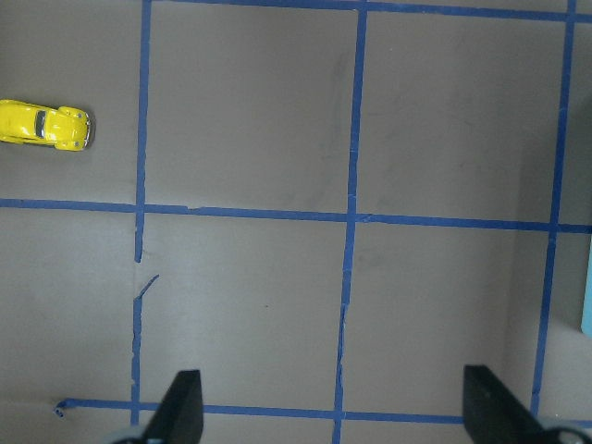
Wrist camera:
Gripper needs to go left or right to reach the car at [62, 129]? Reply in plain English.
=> My answer: left.
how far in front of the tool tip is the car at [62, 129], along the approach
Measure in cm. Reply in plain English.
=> Around 32.0 centimeters to go.
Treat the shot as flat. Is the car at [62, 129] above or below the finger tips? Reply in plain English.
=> In the shot, the car at [62, 129] is above the finger tips.
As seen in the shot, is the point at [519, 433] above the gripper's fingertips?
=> No.
